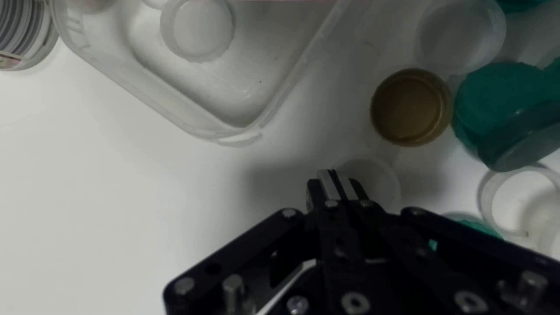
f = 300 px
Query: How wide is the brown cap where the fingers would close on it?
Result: 0.041 m
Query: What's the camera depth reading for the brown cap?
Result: 0.159 m
